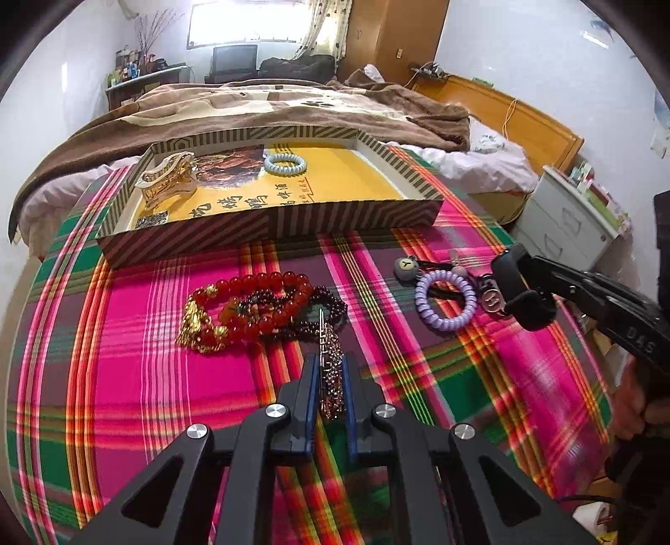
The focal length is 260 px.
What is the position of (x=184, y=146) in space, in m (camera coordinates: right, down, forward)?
(-0.214, -0.213, 0.282)

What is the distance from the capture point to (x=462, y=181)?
67.4 cm

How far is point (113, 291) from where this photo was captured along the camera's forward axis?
0.483 ft

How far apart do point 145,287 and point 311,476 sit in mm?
169

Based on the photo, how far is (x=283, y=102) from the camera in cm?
80.0

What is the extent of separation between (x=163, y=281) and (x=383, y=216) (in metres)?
0.195

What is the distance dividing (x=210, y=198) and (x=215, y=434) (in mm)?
230

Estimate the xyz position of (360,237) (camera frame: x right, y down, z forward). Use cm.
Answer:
(2.5, -5.0, 22.7)

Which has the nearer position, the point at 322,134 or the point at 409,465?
the point at 409,465

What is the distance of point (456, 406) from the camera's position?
139 millimetres

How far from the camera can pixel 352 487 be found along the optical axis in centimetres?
10.3

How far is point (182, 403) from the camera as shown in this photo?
11.5 centimetres

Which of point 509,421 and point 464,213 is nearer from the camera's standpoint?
point 509,421

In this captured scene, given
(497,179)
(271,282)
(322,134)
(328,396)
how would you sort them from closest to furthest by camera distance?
(328,396)
(271,282)
(322,134)
(497,179)

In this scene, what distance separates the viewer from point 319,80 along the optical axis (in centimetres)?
171.4

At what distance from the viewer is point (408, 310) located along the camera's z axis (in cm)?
18.3

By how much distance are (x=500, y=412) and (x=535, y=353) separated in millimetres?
81
